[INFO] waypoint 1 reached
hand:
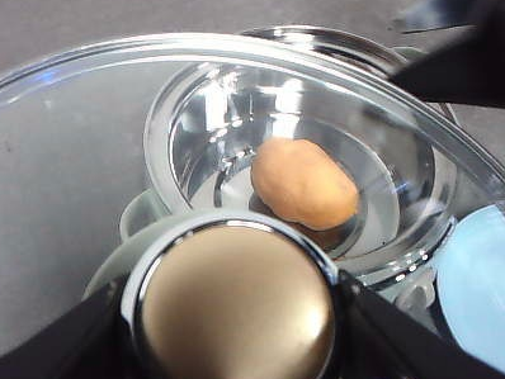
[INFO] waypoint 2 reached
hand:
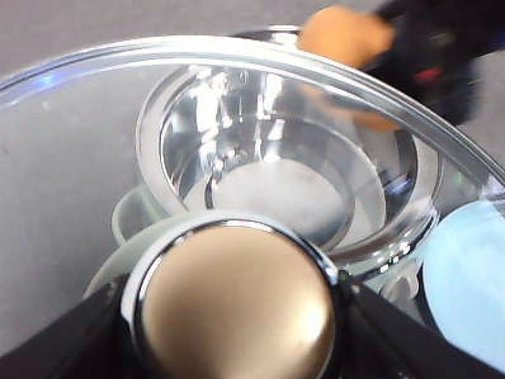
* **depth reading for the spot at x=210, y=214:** 117 mm
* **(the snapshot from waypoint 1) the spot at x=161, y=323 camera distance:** 105 mm
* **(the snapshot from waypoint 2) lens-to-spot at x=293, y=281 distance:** 111 mm
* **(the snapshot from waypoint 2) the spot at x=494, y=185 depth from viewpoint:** 185 mm
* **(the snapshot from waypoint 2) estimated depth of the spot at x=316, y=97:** 204 mm
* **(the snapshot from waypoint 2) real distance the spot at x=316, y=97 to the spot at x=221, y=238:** 104 mm
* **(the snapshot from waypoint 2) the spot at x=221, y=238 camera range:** 114 mm
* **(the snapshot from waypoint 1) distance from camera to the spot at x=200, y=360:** 102 mm
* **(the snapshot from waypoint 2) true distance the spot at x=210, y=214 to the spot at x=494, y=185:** 108 mm
